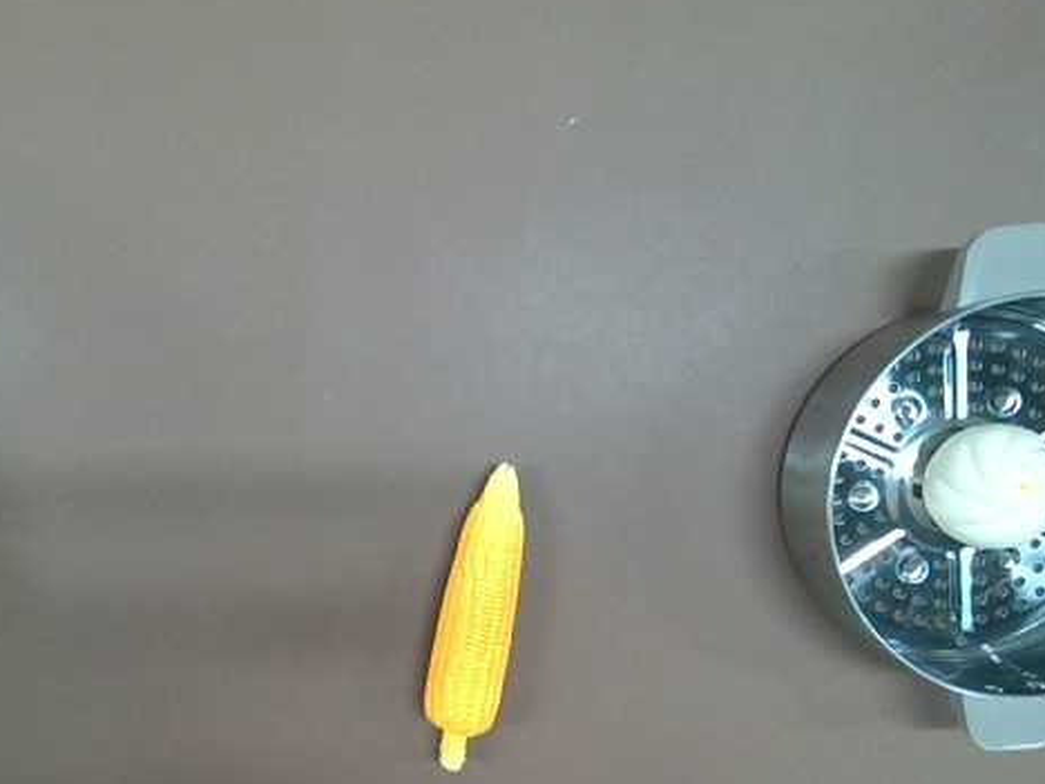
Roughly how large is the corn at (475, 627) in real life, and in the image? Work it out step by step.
True size ≈ 21.4 cm
Endpoints: (447, 770), (508, 465)
Apparent size = √((508 − 447)² + (770 − 465)²) = 311 px
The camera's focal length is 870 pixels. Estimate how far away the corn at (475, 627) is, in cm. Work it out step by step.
Depth = focal length × true size ÷ apparent size = 870 × 21.4 ÷ 311 = 59.9 cm
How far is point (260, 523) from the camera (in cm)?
59.5
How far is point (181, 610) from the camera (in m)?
0.61
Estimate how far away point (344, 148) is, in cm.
55.5
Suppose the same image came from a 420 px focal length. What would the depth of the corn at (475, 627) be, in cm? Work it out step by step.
Depth = focal length × true size ÷ apparent size = 420 × 21.4 ÷ 311 = 28.9 cm
